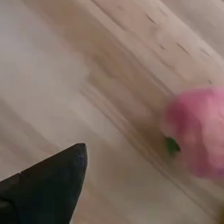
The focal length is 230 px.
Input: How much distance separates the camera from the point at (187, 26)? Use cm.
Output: 22.1
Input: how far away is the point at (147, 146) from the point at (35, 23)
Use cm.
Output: 15.8
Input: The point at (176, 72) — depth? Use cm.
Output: 21.8
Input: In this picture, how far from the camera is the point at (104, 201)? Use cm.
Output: 21.6
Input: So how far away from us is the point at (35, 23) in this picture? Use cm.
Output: 23.5
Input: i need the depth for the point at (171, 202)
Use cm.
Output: 21.0
